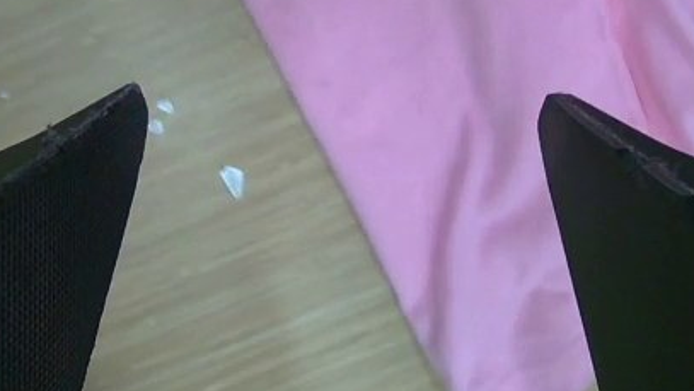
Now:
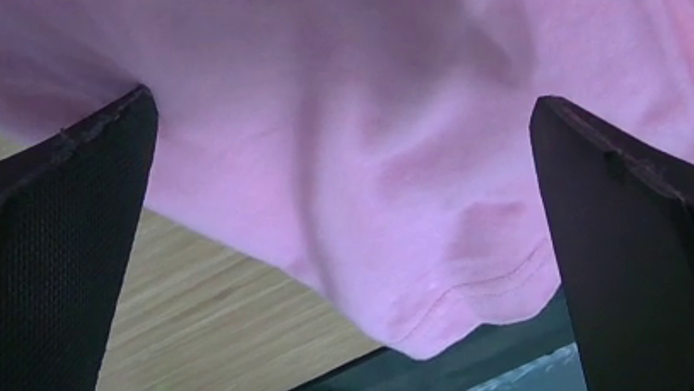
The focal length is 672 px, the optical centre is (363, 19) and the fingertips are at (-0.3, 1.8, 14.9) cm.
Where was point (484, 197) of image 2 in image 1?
[545, 281]
